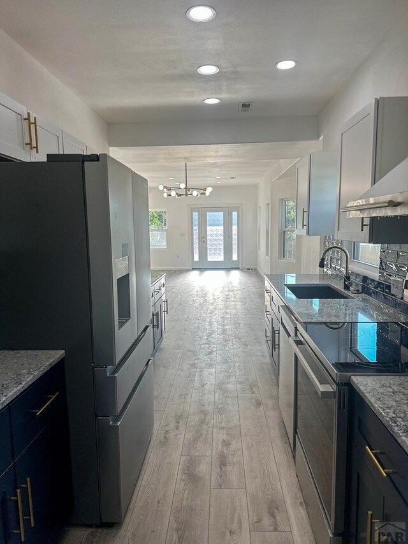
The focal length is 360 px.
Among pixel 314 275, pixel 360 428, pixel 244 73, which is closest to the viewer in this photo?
pixel 360 428

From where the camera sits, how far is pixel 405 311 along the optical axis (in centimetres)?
214

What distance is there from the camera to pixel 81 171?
1553 mm

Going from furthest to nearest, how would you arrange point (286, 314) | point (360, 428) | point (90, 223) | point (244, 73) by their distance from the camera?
point (244, 73)
point (286, 314)
point (90, 223)
point (360, 428)

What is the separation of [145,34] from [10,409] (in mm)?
2315

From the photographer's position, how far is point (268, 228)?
350 inches

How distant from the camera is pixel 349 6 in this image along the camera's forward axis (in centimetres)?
204

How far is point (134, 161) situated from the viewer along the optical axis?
5586mm

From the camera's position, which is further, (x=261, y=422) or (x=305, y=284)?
(x=305, y=284)

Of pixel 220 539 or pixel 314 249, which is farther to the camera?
pixel 314 249

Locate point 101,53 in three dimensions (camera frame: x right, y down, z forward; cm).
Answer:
(-74, -158, 258)

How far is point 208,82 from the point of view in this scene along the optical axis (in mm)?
3129

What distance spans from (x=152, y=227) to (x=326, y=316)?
32.1ft

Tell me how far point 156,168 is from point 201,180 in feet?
8.99

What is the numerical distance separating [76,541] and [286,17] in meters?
3.06

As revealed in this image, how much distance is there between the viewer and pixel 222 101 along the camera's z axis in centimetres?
363

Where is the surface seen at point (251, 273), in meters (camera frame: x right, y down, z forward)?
(1.39, 0.06, 10.45)

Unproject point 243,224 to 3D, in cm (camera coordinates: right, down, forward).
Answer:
(123, -148, 1122)

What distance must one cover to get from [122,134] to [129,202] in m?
2.81

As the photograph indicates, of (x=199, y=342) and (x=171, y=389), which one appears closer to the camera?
(x=171, y=389)

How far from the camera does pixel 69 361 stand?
1.67 m

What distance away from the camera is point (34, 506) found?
1.38 m

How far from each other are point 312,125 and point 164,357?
3188 millimetres
